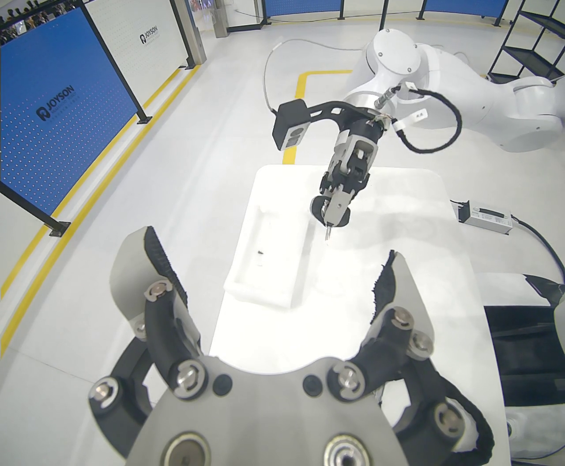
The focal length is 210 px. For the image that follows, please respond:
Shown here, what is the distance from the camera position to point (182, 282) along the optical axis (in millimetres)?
1250

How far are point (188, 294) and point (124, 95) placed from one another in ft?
7.325

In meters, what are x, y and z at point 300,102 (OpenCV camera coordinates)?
(0.037, -0.165, 0.255)

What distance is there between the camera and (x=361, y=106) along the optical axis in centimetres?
27.7

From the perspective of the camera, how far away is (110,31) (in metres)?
1.773

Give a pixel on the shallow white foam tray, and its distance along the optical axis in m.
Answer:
(269, 257), 0.554 m

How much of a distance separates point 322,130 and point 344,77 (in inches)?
43.73

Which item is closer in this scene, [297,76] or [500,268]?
[500,268]

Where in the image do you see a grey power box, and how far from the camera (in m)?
(488, 217), 1.168 m

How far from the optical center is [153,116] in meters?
2.416

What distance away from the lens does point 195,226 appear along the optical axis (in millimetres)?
1462

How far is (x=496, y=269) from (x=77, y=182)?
10.460 feet

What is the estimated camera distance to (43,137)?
4.647ft

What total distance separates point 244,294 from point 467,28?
17.859 ft

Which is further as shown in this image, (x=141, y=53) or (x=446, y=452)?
(x=141, y=53)

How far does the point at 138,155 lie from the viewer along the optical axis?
203.0 cm

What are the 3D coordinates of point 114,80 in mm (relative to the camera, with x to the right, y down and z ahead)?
(-1518, -1519, 1917)

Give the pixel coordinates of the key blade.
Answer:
(328, 231)

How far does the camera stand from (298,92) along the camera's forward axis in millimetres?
2307

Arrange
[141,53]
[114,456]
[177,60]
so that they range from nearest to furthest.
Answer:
[114,456]
[141,53]
[177,60]
